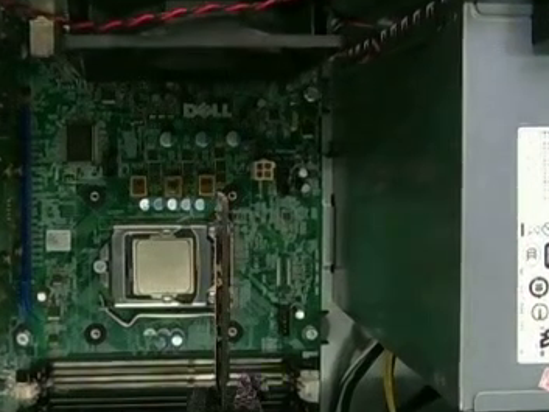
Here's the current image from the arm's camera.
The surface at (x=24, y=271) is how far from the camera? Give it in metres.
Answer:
0.309 metres.
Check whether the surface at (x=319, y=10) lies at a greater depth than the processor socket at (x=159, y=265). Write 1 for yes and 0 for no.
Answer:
0
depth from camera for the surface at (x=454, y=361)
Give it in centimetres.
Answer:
21.9 centimetres.
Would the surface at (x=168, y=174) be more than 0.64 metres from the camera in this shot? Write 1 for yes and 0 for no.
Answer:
0
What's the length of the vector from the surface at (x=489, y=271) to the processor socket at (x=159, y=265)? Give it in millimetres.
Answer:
175 millimetres.
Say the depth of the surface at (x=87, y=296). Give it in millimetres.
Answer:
328 millimetres.
